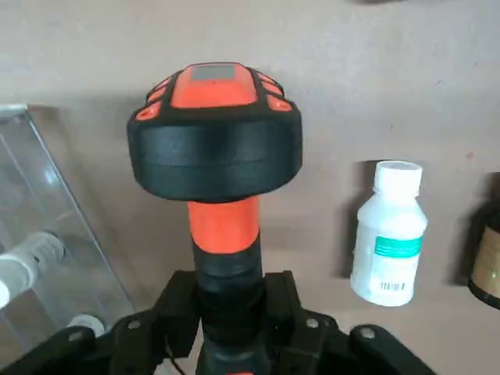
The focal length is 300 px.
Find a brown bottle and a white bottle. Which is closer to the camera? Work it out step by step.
Brown bottle: at (487, 265), depth ≈ 22.6 cm
White bottle: at (388, 234), depth ≈ 20.1 cm
Compare the depths: 20.1 < 22.6
Closer: white bottle
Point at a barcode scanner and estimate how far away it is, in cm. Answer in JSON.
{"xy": [215, 133], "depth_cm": 8.0}
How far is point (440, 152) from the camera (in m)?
0.223
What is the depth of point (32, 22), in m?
0.195
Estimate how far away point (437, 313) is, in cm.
27.2
